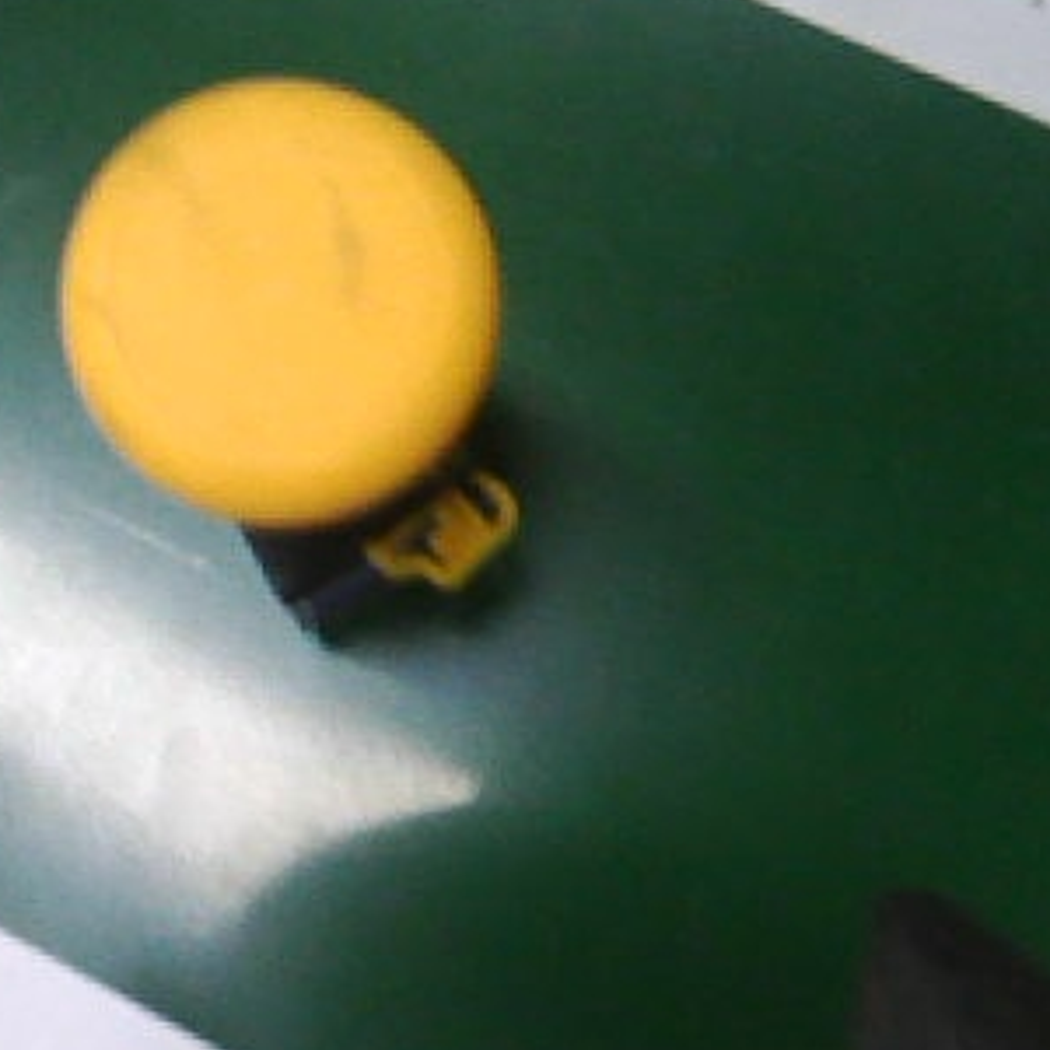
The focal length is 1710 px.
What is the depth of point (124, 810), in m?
0.214
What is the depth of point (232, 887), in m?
0.211
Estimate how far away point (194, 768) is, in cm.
21.4
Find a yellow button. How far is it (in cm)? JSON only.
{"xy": [281, 302], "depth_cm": 13.5}
